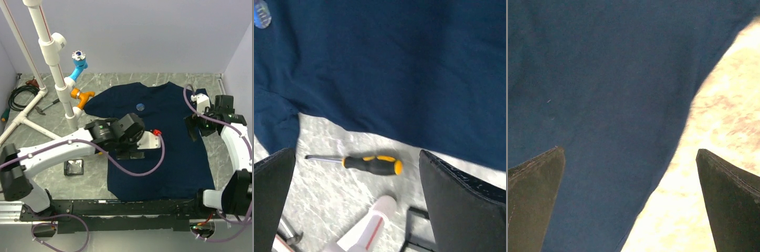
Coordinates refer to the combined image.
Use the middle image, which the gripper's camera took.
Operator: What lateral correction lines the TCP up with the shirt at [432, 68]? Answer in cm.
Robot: Right by 8.3 cm
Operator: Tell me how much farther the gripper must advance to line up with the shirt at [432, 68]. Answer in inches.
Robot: Around 5.6 in
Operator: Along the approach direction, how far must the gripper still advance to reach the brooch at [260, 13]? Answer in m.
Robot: Around 0.285 m
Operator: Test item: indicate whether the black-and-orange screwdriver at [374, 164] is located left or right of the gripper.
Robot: Right
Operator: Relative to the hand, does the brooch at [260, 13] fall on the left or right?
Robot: Left
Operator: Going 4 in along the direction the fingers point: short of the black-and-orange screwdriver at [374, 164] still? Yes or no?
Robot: No
